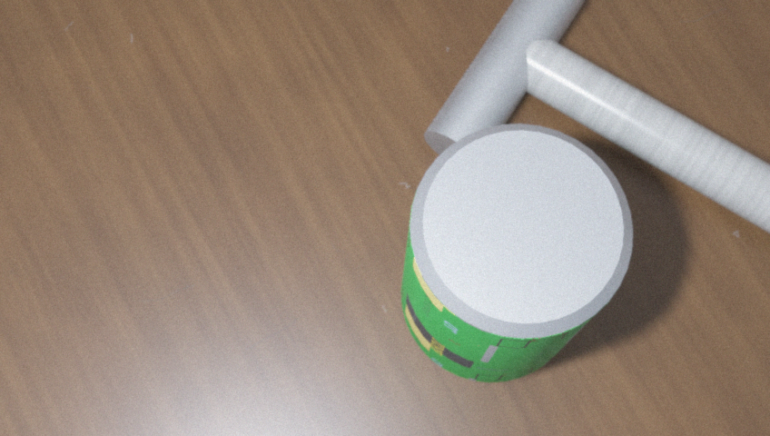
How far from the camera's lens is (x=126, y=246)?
464 millimetres

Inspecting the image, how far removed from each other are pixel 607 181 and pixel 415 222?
0.065m

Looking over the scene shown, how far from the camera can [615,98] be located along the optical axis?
0.460m

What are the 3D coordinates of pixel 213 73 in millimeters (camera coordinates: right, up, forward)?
(-77, 65, 488)

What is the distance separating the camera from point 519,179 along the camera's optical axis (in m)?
0.359

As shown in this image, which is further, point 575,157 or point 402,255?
point 402,255

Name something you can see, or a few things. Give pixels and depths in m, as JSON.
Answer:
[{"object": "can", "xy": [511, 250], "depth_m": 0.352}]

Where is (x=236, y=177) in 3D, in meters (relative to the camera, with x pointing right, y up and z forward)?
(-0.065, 0.018, 0.474)

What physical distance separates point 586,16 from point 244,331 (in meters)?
0.211

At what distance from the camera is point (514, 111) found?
48.5cm

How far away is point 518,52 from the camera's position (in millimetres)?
464

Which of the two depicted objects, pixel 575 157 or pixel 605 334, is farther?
pixel 605 334

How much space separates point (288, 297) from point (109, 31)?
150 mm

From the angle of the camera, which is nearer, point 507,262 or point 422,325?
point 507,262

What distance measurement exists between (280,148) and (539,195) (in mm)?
157

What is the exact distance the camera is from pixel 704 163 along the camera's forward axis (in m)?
0.454

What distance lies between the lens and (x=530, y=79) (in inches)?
18.42

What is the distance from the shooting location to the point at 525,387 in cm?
44.9
